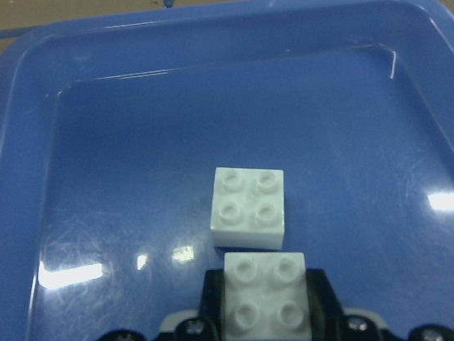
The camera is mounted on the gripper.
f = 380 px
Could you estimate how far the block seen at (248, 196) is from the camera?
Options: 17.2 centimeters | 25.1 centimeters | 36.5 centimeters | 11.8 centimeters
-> 17.2 centimeters
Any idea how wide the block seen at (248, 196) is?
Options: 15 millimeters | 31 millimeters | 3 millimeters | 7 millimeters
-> 31 millimeters
